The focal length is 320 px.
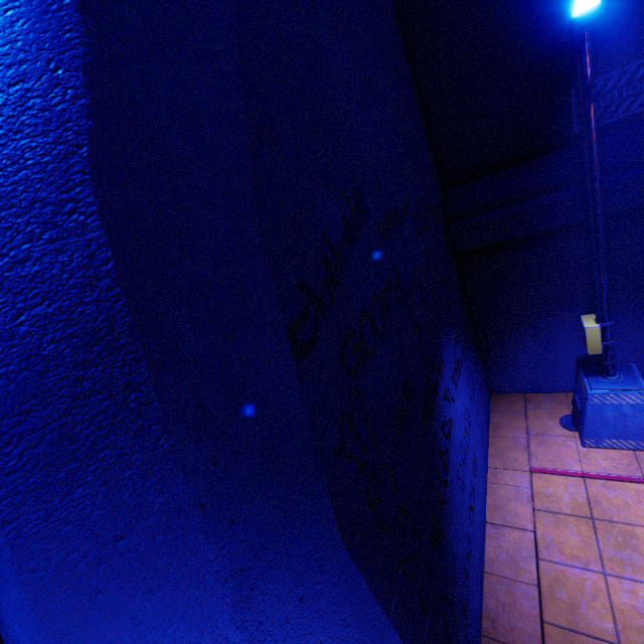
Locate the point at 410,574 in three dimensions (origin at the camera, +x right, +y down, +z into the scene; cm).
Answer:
(70, 201, 256)

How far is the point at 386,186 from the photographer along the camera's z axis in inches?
134

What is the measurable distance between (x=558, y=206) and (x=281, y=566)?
5.74 meters

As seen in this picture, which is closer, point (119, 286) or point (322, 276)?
point (119, 286)

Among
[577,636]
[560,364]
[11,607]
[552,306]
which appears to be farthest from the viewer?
[560,364]

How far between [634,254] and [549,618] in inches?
200

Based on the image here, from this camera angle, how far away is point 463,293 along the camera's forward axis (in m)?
6.15

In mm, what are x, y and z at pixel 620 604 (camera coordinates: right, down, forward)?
(3429, 3244, 3701)

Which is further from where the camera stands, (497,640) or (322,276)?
(497,640)

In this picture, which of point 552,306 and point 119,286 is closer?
point 119,286

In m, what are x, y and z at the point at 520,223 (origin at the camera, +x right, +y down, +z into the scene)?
(3.12, -1.54, 5.05)

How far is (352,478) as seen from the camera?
6.79ft

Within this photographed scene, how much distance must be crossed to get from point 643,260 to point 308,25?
567 cm

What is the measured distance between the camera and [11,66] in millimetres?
755

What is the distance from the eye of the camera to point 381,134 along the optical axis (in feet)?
11.5

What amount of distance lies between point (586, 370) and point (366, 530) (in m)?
5.35

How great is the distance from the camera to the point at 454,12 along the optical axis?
4.68m

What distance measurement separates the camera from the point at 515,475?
5.43 metres

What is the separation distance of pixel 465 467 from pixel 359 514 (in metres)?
3.04

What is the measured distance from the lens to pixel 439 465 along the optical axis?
11.6 ft

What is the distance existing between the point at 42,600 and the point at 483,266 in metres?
6.48

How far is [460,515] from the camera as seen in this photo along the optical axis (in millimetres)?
3934

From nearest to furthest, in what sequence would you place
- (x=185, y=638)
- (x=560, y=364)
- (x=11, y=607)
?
1. (x=185, y=638)
2. (x=11, y=607)
3. (x=560, y=364)
